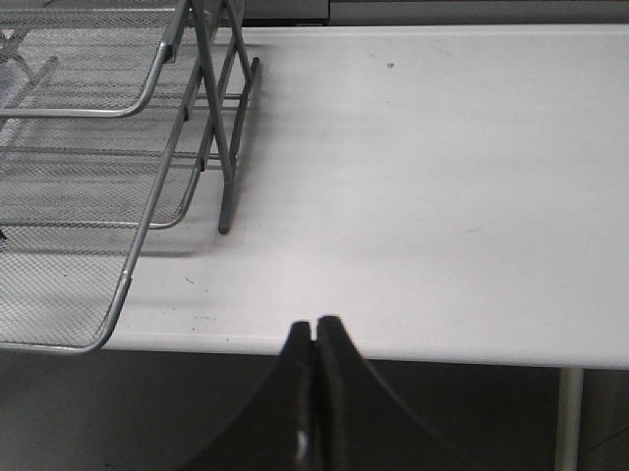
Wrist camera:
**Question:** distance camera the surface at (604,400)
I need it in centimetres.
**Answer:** 80.5cm

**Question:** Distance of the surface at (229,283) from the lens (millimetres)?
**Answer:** 450mm

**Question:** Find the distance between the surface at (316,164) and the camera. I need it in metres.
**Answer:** 0.535m

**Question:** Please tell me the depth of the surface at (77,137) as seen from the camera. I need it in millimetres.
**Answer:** 562mm

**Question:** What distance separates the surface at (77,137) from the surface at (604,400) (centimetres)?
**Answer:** 88.4cm

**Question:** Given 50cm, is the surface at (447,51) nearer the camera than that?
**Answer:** no

